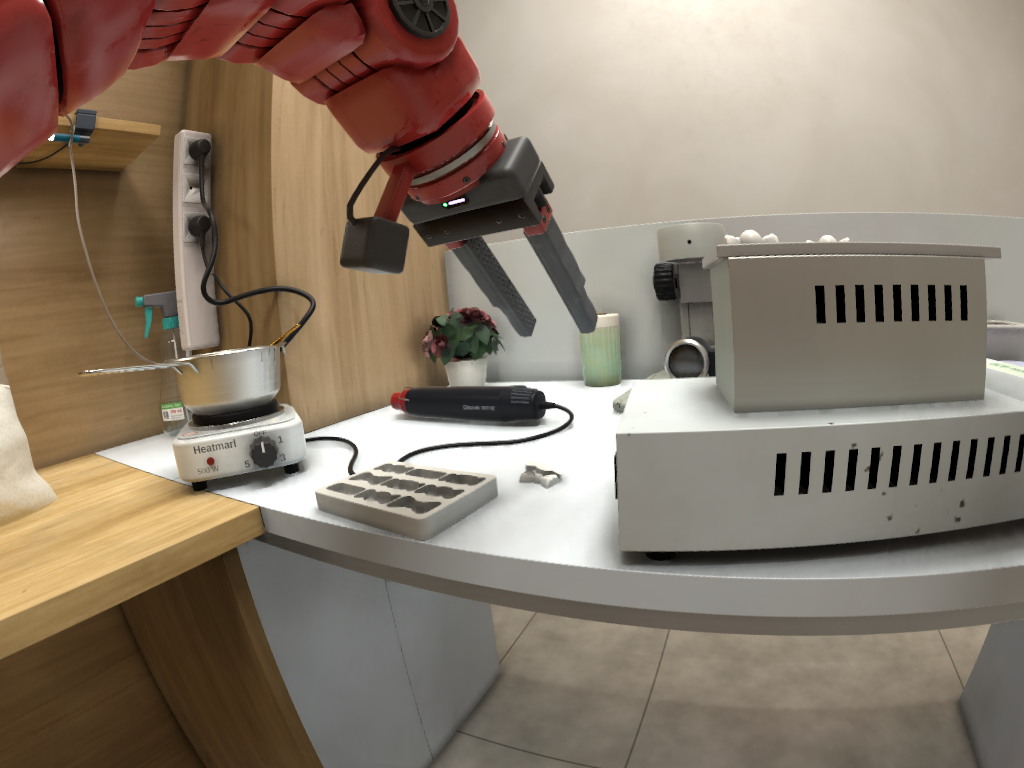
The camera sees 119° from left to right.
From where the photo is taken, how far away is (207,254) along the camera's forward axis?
0.666 meters

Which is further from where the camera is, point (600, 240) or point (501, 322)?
point (501, 322)

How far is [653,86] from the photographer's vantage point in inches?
48.53

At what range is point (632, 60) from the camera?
1.239 m

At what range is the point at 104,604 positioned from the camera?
0.233 metres

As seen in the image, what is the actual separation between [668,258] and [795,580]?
1.611ft

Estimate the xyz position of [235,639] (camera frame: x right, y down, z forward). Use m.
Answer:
(-0.268, 0.248, 0.382)

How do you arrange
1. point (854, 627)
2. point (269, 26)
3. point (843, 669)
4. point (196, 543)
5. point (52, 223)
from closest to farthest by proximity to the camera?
point (269, 26) → point (854, 627) → point (196, 543) → point (52, 223) → point (843, 669)

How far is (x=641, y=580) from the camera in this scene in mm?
240

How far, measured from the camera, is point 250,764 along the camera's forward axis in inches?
19.38

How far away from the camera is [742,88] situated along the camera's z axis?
1.126m

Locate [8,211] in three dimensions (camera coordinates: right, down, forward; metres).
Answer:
(-0.760, -0.261, 0.431)

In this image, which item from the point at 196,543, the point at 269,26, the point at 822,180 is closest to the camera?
the point at 269,26

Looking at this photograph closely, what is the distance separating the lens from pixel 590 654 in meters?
1.151

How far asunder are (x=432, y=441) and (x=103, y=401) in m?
0.583

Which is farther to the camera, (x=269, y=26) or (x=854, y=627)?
(x=854, y=627)

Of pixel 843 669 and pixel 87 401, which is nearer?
pixel 87 401

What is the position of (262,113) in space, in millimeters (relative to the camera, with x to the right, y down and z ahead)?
(-357, -387, 570)

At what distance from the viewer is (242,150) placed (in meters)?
0.605

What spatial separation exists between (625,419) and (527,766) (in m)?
0.931

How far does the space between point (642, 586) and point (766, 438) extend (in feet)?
0.330

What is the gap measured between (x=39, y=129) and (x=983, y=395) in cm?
45.3

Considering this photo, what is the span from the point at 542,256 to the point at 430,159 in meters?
0.099
